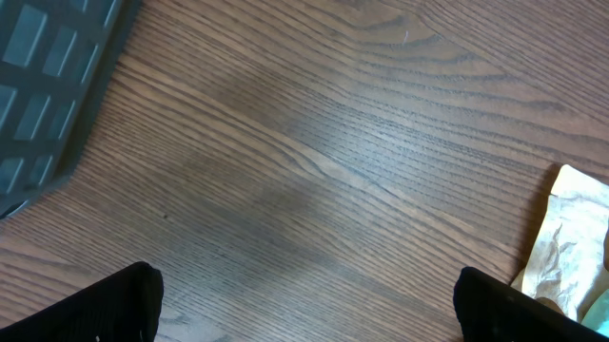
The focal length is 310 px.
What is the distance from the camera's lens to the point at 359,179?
24.1cm

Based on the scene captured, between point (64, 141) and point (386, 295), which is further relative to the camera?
point (386, 295)

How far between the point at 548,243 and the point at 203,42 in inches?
12.45

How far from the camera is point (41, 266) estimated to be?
23.5cm

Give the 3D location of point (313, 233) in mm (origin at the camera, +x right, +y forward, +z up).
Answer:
(6, 243, -48)

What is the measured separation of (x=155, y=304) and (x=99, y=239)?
0.582ft

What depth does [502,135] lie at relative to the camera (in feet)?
0.801

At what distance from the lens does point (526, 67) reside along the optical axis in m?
0.241

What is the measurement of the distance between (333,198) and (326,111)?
6.7 centimetres

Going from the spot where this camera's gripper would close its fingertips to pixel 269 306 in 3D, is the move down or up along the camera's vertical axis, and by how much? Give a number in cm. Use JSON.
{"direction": "down", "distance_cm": 7.4}

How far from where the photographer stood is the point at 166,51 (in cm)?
22.9

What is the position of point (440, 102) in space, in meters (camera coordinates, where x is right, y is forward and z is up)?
(0.105, 0.240, 0.054)

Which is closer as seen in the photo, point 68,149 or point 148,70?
point 68,149

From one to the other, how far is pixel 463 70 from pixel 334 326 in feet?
0.746

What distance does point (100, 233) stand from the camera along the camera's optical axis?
236 mm

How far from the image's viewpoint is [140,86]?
0.230 meters

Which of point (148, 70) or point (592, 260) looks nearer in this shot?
point (148, 70)

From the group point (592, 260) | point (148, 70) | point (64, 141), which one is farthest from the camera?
point (592, 260)

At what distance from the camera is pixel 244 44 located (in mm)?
232

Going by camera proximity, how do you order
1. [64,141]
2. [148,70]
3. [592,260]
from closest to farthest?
[64,141] → [148,70] → [592,260]

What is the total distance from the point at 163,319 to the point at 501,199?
287 mm

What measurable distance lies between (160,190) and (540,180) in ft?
0.987

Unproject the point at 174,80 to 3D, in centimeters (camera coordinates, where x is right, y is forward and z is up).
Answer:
(-9.8, 23.1, 6.9)

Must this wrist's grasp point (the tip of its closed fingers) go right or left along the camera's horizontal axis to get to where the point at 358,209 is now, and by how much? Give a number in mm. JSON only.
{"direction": "right", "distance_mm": 42}

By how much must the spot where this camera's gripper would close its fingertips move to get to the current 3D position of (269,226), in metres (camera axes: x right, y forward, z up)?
(-0.027, 0.146, -0.009)

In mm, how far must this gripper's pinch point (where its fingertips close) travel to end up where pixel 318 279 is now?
159

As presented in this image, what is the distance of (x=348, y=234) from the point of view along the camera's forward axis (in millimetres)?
244
